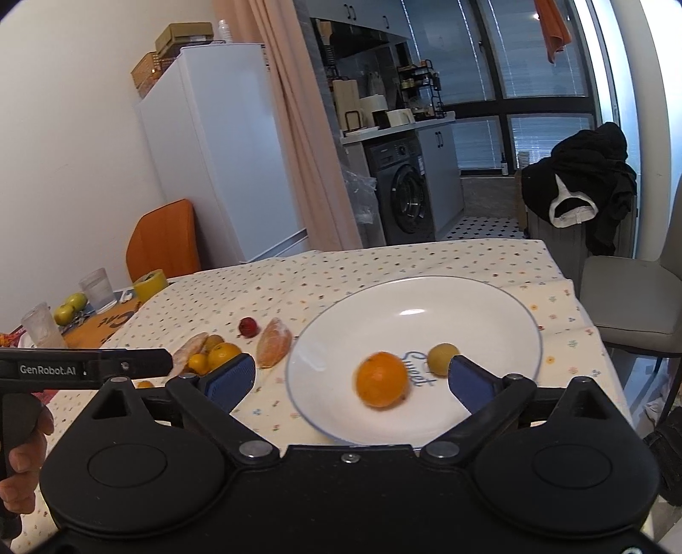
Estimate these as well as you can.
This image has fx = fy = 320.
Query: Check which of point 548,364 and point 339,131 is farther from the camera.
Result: point 339,131
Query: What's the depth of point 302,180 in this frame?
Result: 1.24 m
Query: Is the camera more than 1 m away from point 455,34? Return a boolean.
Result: true
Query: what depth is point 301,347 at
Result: 0.28 m
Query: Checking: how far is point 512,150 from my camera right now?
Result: 2.21 m
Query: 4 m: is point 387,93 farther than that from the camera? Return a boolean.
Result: false
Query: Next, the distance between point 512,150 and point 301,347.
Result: 2.63 m
